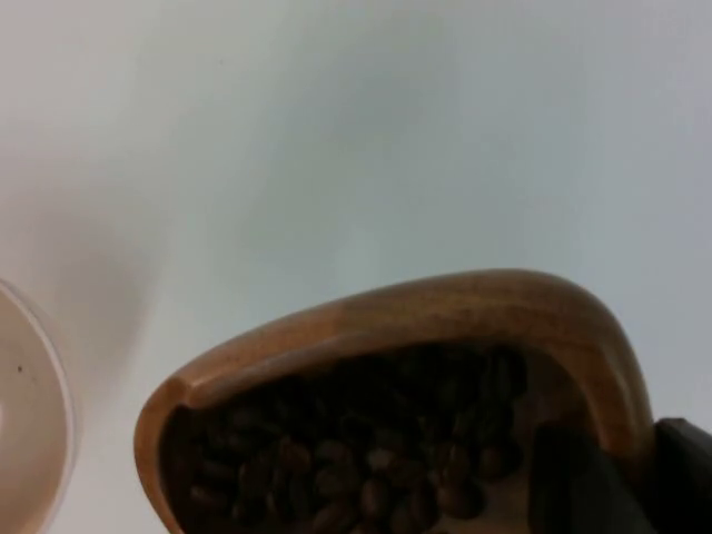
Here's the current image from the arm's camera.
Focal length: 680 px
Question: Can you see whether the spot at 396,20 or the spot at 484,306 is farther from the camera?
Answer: the spot at 396,20

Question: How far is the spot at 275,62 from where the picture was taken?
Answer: ~41.1 cm

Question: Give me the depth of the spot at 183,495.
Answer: ~14.3 cm

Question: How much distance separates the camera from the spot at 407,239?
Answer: ~40.4 cm

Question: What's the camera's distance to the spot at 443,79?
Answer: ~41.2 cm

